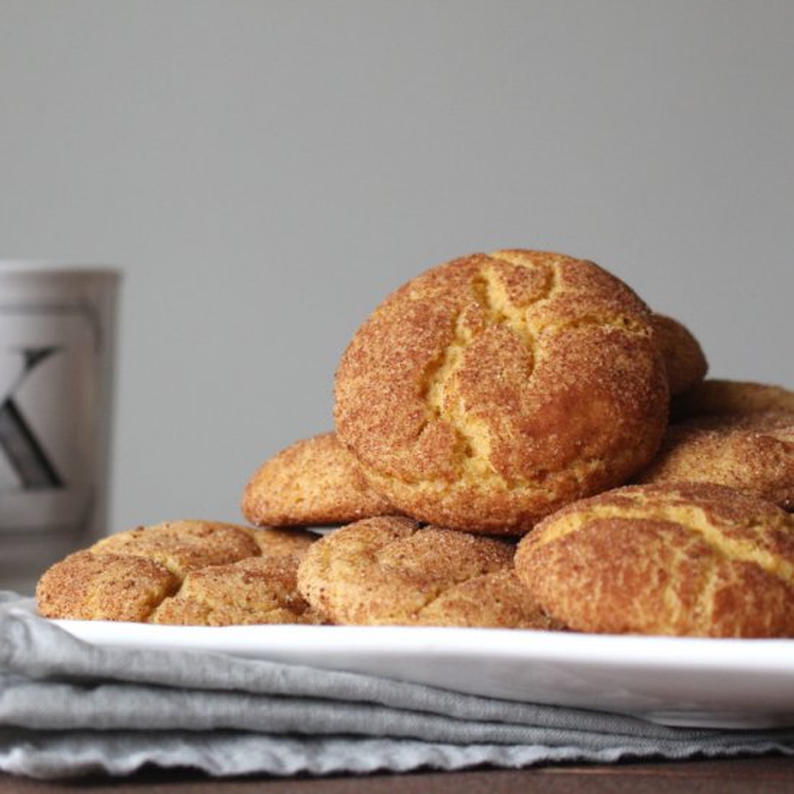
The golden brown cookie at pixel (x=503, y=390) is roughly 7 cm across.
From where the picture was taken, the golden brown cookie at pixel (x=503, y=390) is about 51 cm away.
